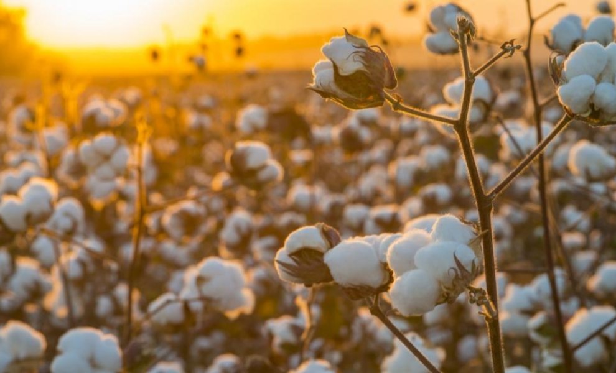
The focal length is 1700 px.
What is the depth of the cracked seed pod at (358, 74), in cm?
137.5
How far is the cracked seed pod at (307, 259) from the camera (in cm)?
141.1
